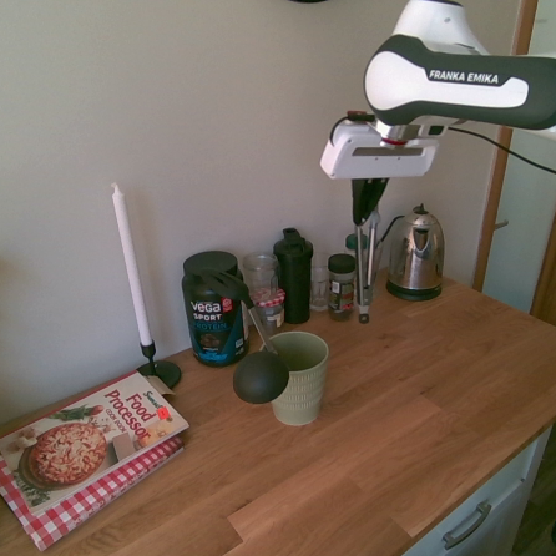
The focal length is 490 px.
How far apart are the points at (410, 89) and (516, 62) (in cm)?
12.2
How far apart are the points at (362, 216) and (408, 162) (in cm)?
11.7
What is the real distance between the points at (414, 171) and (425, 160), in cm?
2.5
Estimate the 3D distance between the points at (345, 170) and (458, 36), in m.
0.231
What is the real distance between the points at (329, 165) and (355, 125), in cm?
7.0
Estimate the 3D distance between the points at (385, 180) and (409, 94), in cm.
26.2
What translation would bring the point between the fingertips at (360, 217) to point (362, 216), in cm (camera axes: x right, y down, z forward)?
0.0, 0.1, -1.8
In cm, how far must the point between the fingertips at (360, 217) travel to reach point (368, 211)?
2.4
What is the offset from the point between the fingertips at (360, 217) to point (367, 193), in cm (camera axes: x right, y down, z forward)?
0.4, -3.1, -5.1
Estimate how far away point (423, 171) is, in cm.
83.3
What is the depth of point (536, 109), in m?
0.462
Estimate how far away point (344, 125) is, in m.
0.721
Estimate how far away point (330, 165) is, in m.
0.755
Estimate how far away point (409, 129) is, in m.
0.723
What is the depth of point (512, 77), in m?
0.471
